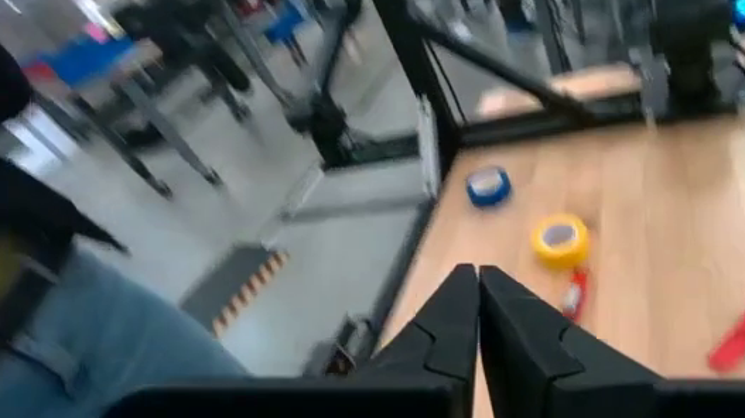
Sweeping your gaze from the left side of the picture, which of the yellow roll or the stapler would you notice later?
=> the stapler
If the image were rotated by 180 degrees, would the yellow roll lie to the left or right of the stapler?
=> right
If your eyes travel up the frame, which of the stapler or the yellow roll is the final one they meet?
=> the yellow roll
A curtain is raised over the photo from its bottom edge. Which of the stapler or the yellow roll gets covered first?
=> the stapler
